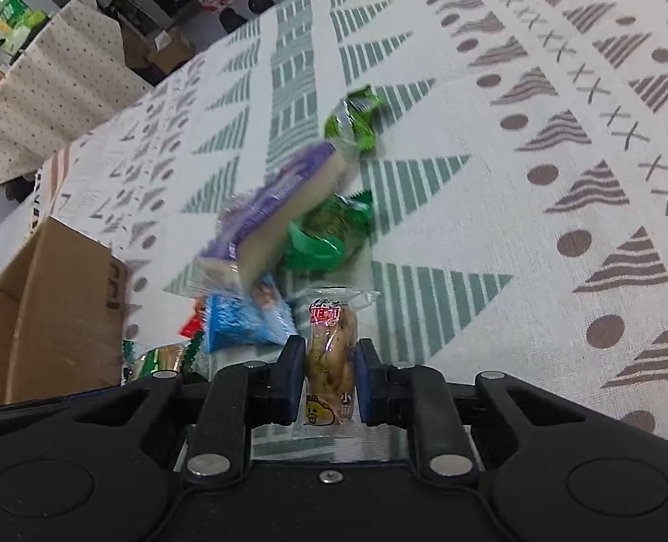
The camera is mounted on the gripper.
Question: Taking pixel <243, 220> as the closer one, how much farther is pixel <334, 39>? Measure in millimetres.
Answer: How much farther pixel <334, 39> is than pixel <243, 220> from the camera: 146 millimetres.

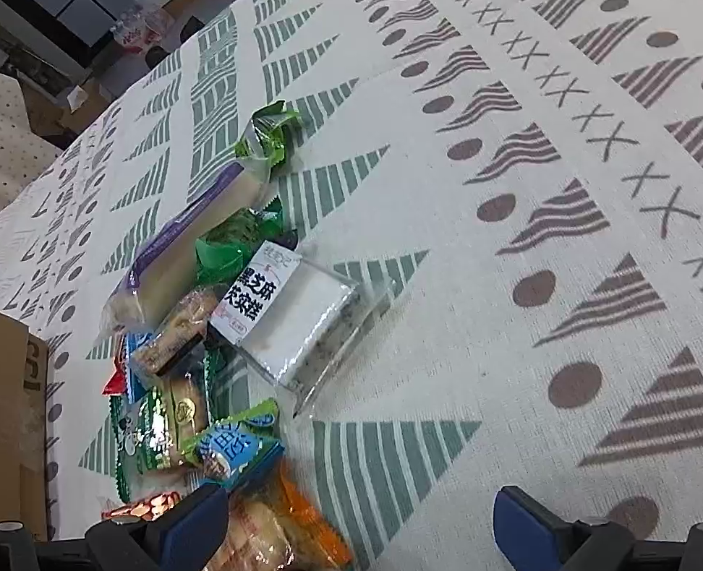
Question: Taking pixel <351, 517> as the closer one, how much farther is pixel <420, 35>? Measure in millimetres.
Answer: How much farther pixel <420, 35> is than pixel <351, 517> from the camera: 143 millimetres.

